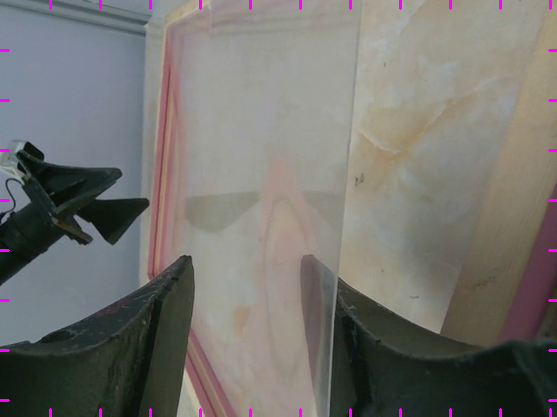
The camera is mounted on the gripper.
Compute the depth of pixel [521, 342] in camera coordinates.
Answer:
around 1.4 inches
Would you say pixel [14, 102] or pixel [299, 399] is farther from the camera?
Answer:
pixel [14, 102]
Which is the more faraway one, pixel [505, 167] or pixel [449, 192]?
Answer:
pixel [449, 192]
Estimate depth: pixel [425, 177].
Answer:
around 5.6 inches
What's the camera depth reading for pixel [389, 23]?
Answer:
around 6.2 inches
